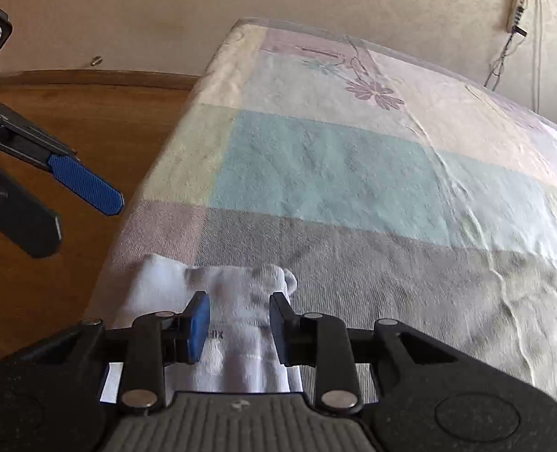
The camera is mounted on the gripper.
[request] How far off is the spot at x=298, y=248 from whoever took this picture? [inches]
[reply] 9.7 inches
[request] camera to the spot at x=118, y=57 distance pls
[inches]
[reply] 49.8 inches
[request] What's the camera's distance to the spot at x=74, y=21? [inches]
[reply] 43.5 inches
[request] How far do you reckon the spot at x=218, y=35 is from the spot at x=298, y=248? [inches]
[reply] 50.8 inches
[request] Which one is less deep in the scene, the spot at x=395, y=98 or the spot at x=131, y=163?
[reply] the spot at x=395, y=98
